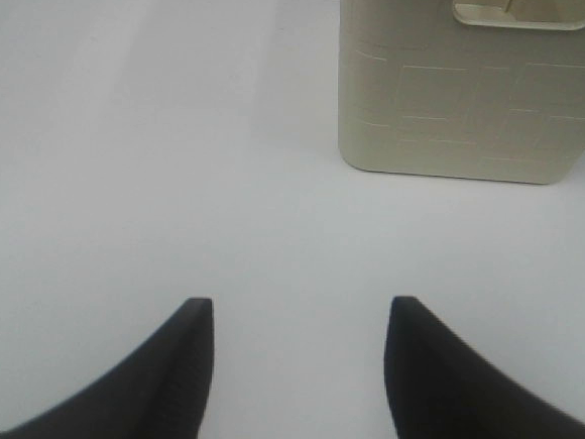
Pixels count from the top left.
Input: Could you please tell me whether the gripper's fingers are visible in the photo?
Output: Yes, both are visible.
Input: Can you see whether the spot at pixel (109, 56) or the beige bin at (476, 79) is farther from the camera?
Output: spot at pixel (109, 56)
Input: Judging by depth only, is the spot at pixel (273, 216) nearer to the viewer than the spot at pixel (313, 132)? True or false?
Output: True
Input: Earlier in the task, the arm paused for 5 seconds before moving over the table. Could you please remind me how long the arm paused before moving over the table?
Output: The arm paused for 5 seconds.
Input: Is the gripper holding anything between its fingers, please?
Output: No, it's empty.
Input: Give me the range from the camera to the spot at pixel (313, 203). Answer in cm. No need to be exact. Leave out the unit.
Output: 43
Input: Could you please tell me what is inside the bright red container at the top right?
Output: The container is beige, not red.
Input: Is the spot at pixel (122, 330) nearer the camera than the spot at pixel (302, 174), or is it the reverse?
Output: spot at pixel (122, 330)
